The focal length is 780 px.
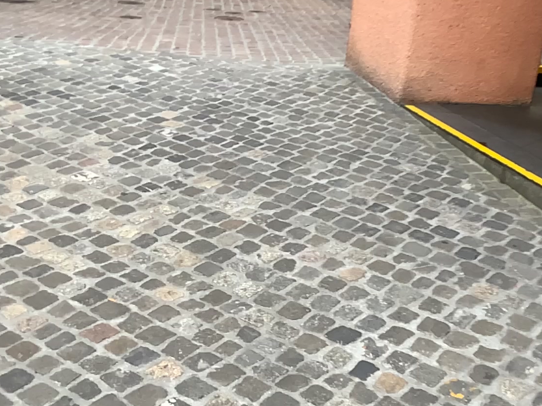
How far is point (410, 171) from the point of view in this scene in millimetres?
3754

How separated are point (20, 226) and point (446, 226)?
1729 mm

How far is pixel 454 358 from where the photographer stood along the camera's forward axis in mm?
2372

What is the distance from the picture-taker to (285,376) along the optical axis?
89.6 inches

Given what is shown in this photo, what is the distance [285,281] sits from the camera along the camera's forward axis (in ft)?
9.18

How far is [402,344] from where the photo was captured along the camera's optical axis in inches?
96.2

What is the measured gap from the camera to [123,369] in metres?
2.30

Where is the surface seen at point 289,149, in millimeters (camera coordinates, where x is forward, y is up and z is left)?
(3989, 271, -94)

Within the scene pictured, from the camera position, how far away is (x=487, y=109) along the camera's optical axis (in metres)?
4.80

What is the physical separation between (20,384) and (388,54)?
329 centimetres

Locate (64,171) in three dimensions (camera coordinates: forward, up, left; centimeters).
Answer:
(366, 14, 95)

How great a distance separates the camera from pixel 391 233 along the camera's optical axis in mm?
3155

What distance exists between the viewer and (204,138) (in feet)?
13.4

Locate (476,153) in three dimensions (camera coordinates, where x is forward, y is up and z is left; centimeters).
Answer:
(394, 25, -105)
